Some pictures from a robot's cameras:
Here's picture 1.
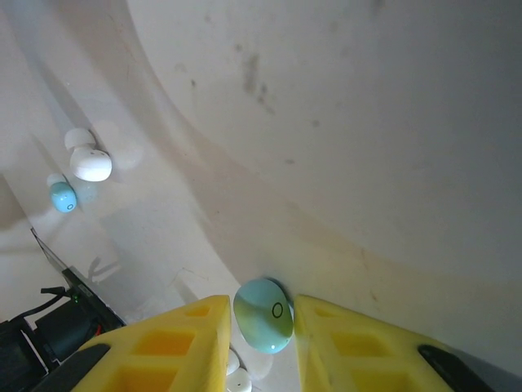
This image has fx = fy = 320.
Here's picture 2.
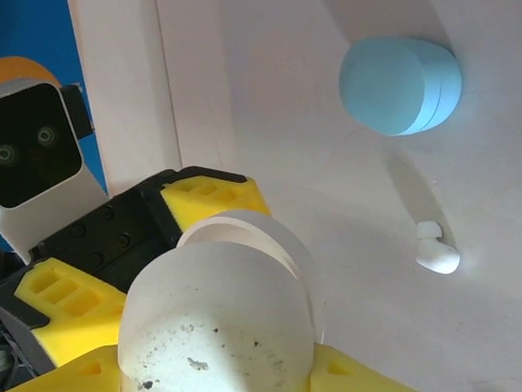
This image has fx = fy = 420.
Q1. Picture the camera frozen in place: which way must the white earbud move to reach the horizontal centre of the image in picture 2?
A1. left

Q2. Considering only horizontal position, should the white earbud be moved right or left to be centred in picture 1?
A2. right

